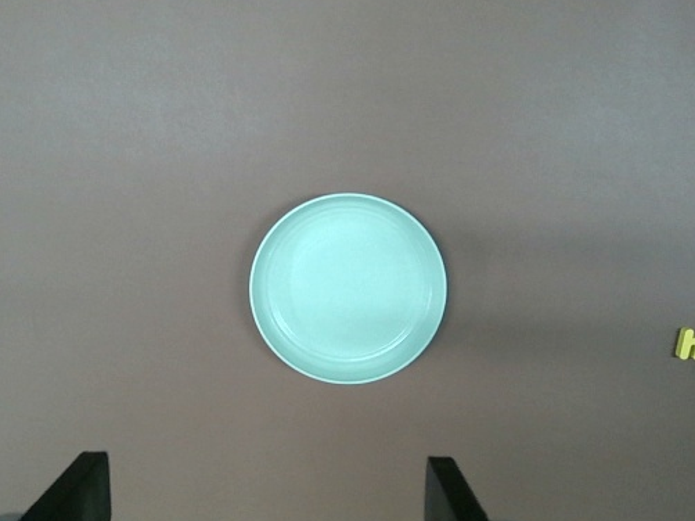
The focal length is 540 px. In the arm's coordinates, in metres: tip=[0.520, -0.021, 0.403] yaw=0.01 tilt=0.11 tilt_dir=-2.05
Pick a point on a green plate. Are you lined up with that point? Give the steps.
Green plate: at (349, 273)
Spot straight below the gripper: (314, 266)
Gap right in the image: about 0.037 m
Gap up in the image: about -0.008 m
Image right, in the arm's axes = (cos(yaw), sin(yaw)) = (cos(0.01), sin(0.01)) = (1.000, 0.010)
Image up, in the arm's axes = (-sin(yaw), cos(yaw)) = (-0.010, 1.000)
Move = gap right * image right + gap up * image up = 0.037 * (1.000, 0.010) + (-0.008) * (-0.010, 1.000) = (0.037, -0.008) m
Target = tip + move = (0.520, -0.021) + (0.037, -0.008) = (0.557, -0.029) m
Distance to move = sqrt(0.037^2 + (-0.008)^2) = 0.038 m
Lined up (within 0.02 m)? 0.038 >= 0.02, so no
